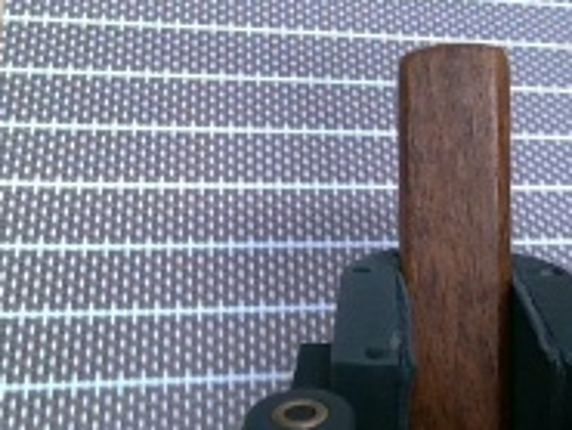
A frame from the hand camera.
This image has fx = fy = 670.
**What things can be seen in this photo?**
A brown wooden piece, a dark gripper and a woven surface with pale lines are in view.

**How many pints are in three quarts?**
There are six pints in three quarts.

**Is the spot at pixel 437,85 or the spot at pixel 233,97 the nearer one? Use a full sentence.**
Between the spot at pixel 437,85 and the spot at pixel 233,97, the one more in the foreground is the spot at pixel 437,85.

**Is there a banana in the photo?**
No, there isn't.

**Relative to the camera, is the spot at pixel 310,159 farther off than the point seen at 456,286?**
Yes

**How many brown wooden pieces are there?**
Just one.

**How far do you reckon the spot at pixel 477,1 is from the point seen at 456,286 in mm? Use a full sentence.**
The real-world distance between the spot at pixel 477,1 and the point seen at 456,286 is approximately 103 millimetres.

